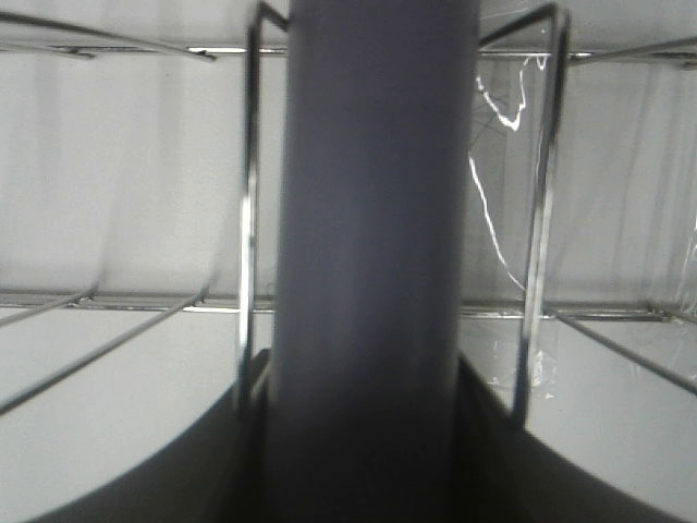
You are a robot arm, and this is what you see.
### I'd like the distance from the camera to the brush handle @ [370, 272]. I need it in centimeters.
8.5

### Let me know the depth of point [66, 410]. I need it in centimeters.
19.8

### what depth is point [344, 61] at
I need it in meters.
0.084

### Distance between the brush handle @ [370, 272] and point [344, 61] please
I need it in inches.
1.3

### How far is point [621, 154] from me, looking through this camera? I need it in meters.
0.177

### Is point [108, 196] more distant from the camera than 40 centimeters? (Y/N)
N

